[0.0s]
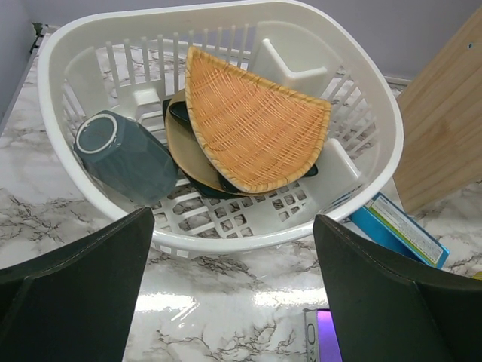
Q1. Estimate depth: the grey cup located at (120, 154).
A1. 29.7cm

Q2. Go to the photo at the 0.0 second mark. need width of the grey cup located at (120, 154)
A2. 7.5cm

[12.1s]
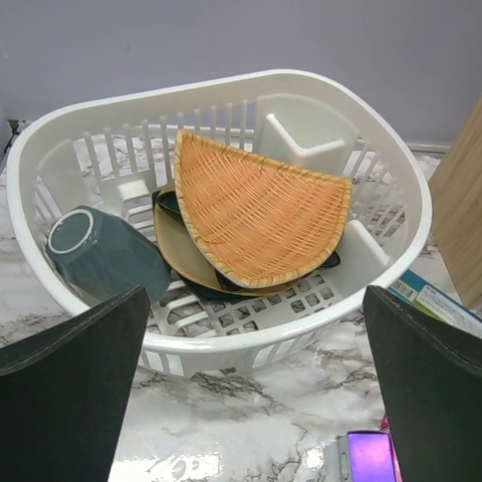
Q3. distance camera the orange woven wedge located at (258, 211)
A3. 48.8cm

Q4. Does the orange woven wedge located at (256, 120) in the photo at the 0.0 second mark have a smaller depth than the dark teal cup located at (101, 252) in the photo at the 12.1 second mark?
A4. no

